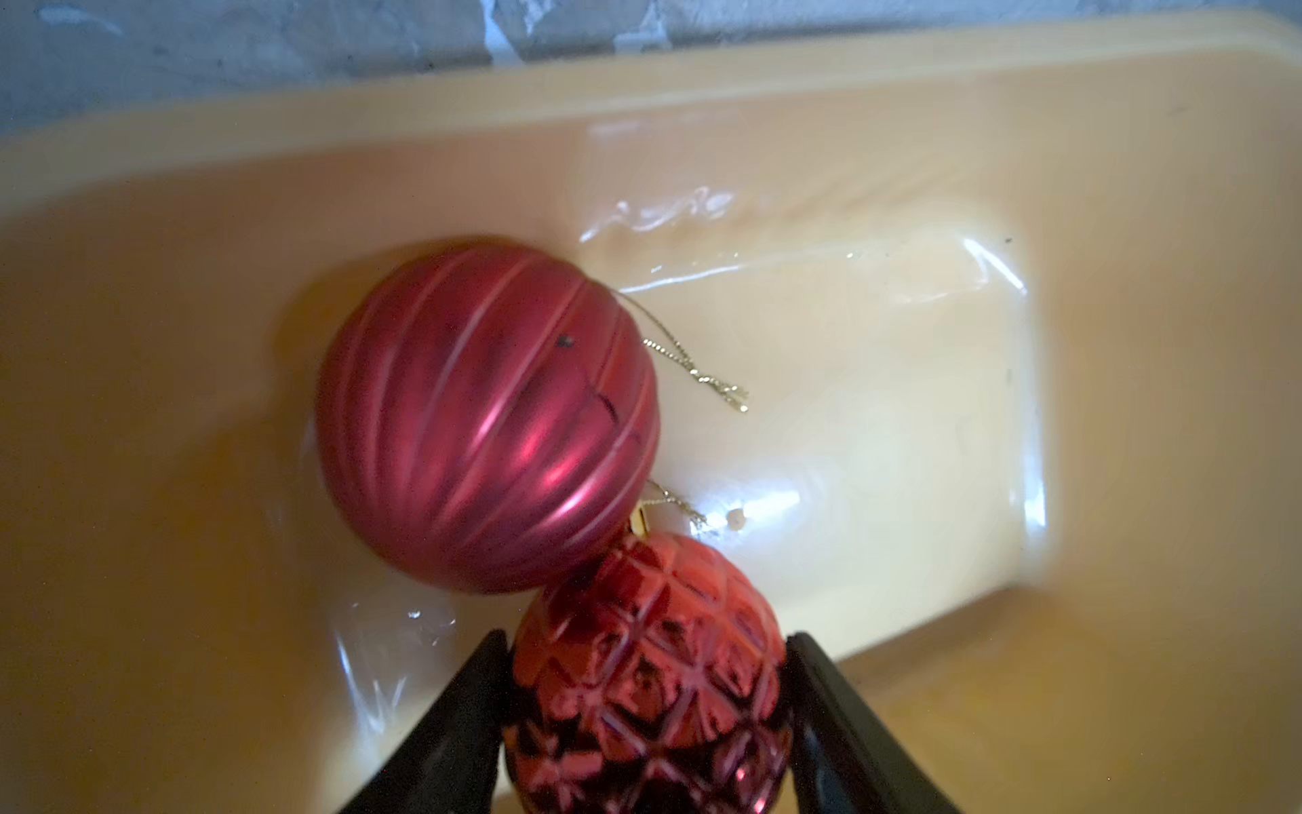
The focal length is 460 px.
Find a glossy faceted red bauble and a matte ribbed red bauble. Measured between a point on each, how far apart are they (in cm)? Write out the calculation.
Glossy faceted red bauble: pixel (655, 704), depth: about 7.2 cm
Matte ribbed red bauble: pixel (485, 416), depth: about 6.5 cm
Gap across the image: about 4.9 cm
Depth gap = 7.2 - 6.5 = 0.7 cm
Distance = sqrt(gap across the image^2 + depth gap^2) = sqrt(4.9^2 + 0.7^2) = 4.9 cm
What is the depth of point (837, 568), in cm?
14.2
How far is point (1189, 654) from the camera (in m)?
0.12
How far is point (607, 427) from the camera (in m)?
0.07
